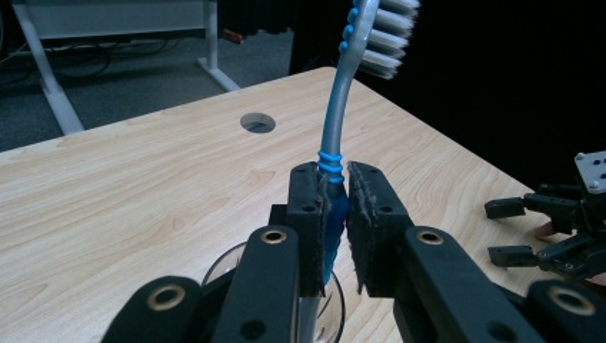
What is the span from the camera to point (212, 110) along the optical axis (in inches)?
17.01

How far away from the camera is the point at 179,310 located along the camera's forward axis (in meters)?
0.054

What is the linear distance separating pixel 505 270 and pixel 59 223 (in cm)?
44.1

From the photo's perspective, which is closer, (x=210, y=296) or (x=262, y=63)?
(x=210, y=296)

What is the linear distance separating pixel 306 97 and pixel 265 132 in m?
0.123

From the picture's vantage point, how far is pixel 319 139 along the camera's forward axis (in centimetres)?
43.4

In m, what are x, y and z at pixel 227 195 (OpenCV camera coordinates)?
(-0.079, 0.026, 0.332)

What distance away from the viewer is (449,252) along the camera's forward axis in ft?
0.216

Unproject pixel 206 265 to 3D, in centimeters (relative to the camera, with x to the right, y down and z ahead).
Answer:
(-8.4, 8.3, 27.2)

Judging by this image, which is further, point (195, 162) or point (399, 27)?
point (195, 162)

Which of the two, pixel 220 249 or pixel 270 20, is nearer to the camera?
pixel 220 249

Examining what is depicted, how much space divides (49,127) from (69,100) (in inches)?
7.24

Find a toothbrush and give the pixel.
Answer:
(332,130)

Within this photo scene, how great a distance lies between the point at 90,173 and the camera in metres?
0.317

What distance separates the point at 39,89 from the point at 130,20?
49.1 centimetres

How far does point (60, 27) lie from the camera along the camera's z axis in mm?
1193

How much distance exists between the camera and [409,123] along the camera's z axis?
0.509 meters

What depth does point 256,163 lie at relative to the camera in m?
0.374
